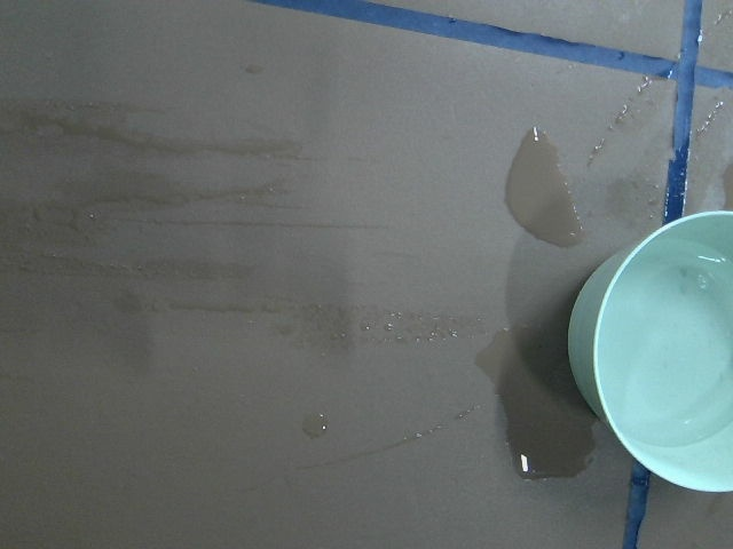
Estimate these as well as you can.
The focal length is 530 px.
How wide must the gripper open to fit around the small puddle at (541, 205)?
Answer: 32 mm
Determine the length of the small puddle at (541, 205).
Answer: 51 mm
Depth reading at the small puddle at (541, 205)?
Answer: 266 mm
